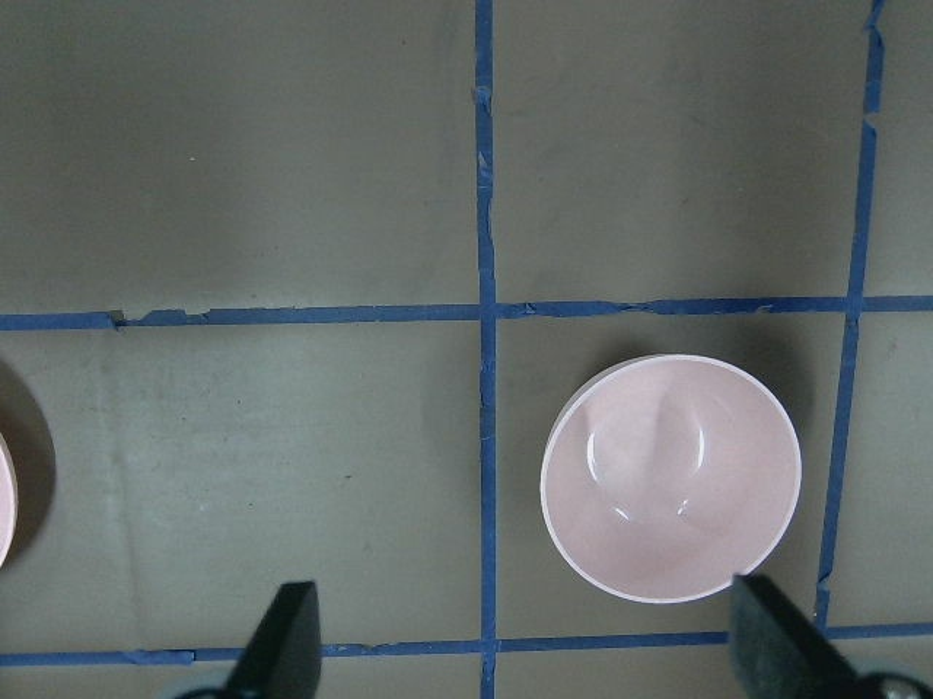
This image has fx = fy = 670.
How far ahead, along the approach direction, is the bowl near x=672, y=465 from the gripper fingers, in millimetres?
280 mm
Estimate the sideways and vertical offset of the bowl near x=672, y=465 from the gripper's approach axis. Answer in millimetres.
121 mm to the right, 44 mm down
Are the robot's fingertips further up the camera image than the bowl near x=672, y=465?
no
